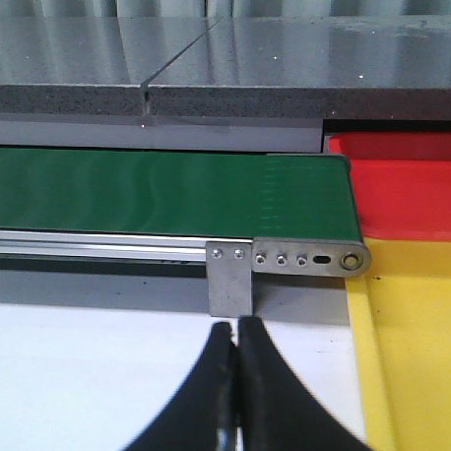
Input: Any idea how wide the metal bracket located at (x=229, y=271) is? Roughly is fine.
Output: 3 cm
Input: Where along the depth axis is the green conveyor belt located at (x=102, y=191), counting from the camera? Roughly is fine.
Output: 41 cm
